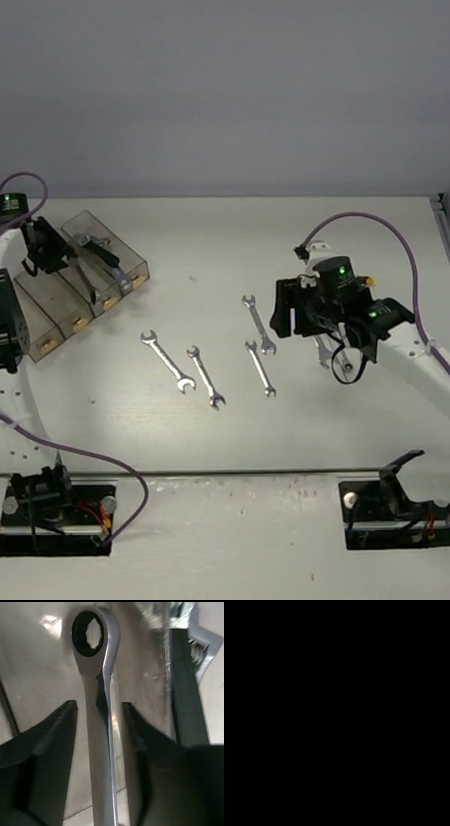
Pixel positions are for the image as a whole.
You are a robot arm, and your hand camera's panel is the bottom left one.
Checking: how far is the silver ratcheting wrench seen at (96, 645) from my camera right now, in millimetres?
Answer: 147 mm
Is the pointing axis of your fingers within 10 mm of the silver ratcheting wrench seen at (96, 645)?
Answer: No
